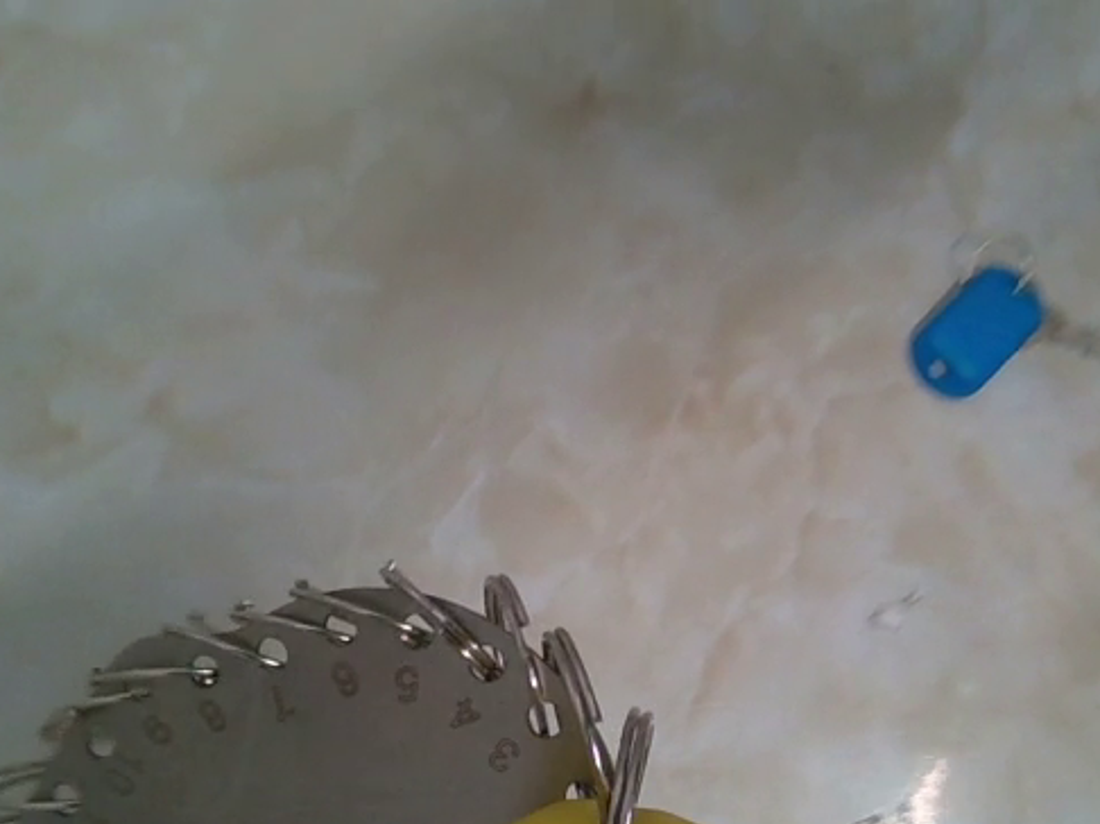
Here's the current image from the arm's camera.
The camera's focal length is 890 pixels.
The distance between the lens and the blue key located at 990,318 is 24.1 centimeters.
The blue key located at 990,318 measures 2.4 centimeters across.
